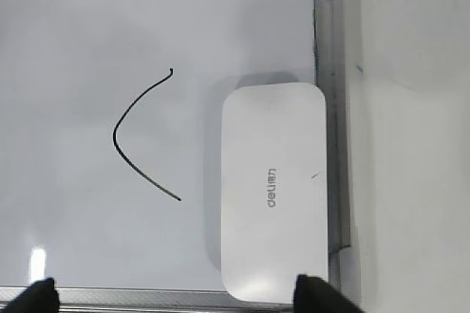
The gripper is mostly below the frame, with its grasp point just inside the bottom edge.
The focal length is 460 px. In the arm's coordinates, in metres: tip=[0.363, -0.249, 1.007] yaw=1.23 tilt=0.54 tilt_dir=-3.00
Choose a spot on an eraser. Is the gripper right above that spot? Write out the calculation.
Eraser: at (272, 189)
Going straight down, the gripper lands at: (240, 265)
Gap right in the image ≈ 0.019 m
Gap up in the image ≈ 0.044 m
Image right, in the arm's axes = (cos(yaw), sin(yaw)) = (cos(1.23), sin(1.23)) = (0.334, 0.942)
Image up, in the arm's axes = (-sin(yaw), cos(yaw)) = (-0.942, 0.334)
Move = gap right × image right + gap up × image up = 0.019 × (0.334, 0.942) + 0.044 × (-0.942, 0.334) = (-0.035, 0.033) m
Target = tip + move = (0.363, -0.249) + (-0.035, 0.033) = (0.328, -0.216) m
Length of the move = √((-0.035)² + 0.033²) = 0.048 m
Lined up (within 0.02 m)? 0.048 ≥ 0.02, so no
